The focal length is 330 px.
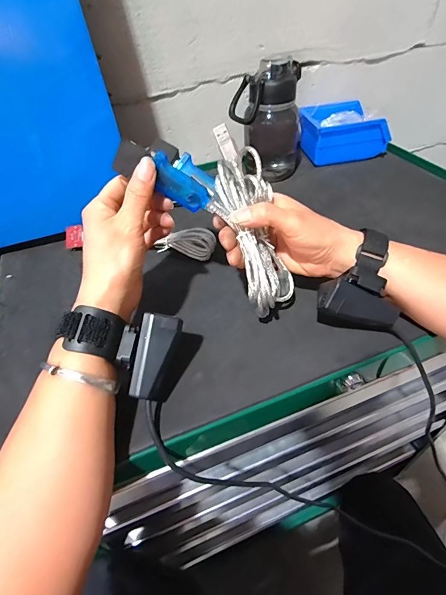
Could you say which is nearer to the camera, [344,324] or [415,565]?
[344,324]

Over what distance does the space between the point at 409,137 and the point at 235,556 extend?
1793 millimetres

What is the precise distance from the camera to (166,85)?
20.79 inches

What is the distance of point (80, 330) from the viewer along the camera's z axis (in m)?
0.25

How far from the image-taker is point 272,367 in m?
0.32

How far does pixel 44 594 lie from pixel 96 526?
0.04 metres

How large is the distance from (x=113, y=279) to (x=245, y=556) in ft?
3.24

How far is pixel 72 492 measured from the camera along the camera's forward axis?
0.695 feet

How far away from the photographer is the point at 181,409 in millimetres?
298

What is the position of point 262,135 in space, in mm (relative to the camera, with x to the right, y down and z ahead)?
(64, -261, 539)

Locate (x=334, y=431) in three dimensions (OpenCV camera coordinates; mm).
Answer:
(148, 177, 443)

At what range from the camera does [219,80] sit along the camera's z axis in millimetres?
553

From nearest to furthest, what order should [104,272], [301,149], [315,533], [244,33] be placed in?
1. [104,272]
2. [244,33]
3. [301,149]
4. [315,533]

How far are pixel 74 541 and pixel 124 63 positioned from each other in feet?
1.89

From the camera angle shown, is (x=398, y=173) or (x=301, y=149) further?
(x=301, y=149)

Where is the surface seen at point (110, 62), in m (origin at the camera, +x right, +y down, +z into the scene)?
(-0.164, -0.342, 0.486)

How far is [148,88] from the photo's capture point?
52.3cm

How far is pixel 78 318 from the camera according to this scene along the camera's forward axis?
0.25 meters

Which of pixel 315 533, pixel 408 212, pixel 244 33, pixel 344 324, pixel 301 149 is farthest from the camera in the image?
pixel 315 533

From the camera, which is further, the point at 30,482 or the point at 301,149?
the point at 301,149

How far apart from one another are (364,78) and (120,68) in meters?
1.37

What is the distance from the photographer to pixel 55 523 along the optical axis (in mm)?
203

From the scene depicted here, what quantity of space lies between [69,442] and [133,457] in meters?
0.07
